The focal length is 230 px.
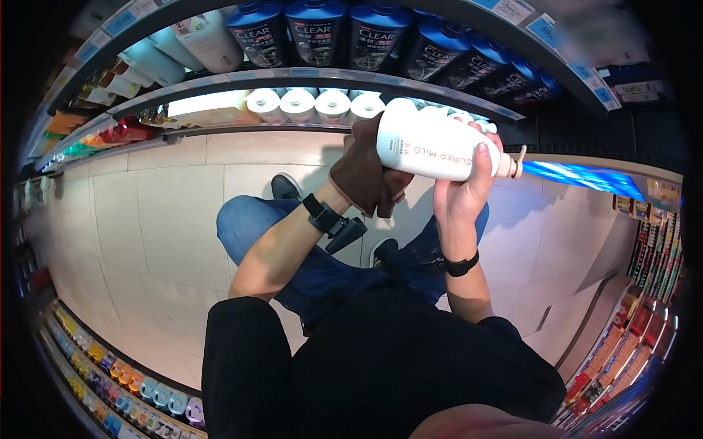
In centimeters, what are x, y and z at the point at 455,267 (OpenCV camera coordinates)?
(17.0, 8.4, 34.9)

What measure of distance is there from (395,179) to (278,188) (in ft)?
1.911

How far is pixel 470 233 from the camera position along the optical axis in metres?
0.306

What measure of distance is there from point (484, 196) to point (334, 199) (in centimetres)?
21.1

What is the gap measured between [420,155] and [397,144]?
33mm

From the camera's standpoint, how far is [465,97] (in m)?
0.408

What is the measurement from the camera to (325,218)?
326 mm

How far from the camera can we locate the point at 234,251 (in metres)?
0.352

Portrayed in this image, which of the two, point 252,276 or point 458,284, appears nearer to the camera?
point 252,276

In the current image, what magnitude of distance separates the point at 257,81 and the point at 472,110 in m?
0.528

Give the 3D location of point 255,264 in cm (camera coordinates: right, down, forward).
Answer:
(-15.4, 7.1, 31.5)

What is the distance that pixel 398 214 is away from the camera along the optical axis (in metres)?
0.925

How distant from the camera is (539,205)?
1.010m

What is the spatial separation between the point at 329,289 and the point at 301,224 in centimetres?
23.2

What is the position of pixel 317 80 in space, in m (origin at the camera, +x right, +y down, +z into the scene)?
(-0.080, -0.287, 0.403)

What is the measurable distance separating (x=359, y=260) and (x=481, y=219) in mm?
534

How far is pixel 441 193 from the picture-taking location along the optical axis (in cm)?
31.7

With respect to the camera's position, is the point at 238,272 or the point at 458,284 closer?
the point at 238,272

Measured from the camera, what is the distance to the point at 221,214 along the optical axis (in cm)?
35.8

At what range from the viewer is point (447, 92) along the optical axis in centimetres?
40.4
